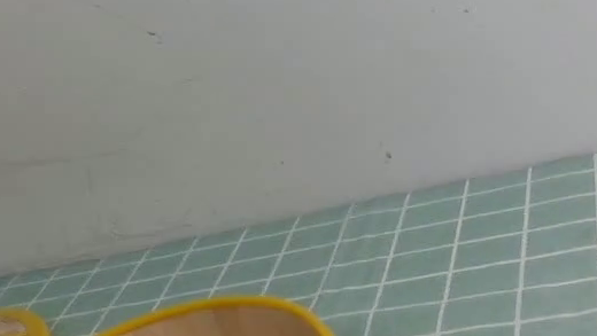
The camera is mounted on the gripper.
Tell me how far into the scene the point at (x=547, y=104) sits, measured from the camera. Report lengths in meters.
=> Roughly 0.798 m.
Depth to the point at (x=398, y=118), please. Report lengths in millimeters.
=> Roughly 831 mm.
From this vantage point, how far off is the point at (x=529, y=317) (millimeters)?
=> Roughly 636 mm.
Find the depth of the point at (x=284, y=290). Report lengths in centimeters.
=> Roughly 78.2 cm.
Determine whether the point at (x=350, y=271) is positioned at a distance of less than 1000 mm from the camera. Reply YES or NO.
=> YES.
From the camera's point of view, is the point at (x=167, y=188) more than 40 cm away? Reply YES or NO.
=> YES.
